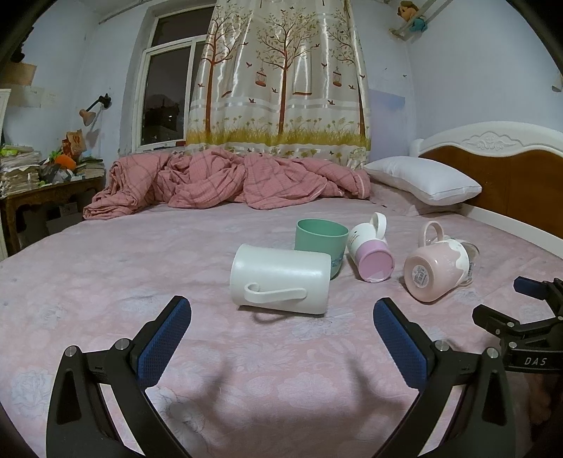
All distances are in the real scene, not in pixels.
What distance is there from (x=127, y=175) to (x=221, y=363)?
40.15 inches

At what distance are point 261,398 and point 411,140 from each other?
5.842 feet

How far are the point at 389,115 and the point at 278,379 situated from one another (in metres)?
1.70

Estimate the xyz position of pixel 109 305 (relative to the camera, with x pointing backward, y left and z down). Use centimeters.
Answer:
(-22.3, 24.1, 9.9)

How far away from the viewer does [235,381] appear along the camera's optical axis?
0.15m

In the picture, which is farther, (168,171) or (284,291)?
(168,171)

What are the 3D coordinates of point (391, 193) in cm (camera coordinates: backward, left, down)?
(-103.7, -59.6, -22.4)

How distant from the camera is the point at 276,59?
1.12 m

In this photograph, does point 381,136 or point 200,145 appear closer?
point 200,145

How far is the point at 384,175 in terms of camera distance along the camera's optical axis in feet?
3.51

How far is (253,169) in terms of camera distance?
41.71 inches

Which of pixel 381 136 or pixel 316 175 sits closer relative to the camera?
pixel 316 175

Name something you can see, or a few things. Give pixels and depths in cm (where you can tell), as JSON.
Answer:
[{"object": "dark window", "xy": [165, 95]}, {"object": "bed", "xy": [106, 282], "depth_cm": 27.9}, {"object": "white cup", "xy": [280, 278], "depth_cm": 23.2}, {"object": "rumpled pink checked quilt", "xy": [225, 183], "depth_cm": 97.8}, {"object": "wooden headboard", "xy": [510, 183]}, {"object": "tree-print curtain", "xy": [282, 77], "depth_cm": 116.6}]

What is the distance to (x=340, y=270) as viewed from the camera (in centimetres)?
37.9

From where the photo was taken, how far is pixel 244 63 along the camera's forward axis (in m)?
1.05

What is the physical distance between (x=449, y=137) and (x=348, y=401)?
147.7 cm

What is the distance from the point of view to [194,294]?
28.7 cm

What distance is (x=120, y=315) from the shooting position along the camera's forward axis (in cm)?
20.8
